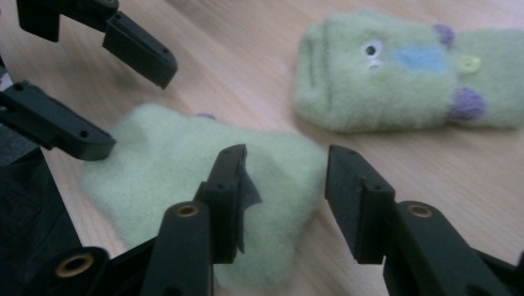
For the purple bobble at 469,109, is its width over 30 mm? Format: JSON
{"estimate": false}
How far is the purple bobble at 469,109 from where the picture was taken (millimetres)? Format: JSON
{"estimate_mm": 118}
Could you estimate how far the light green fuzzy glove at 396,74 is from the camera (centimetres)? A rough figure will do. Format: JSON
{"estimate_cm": 12}
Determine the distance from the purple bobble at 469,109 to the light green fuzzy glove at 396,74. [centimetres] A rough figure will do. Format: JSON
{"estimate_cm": 3}
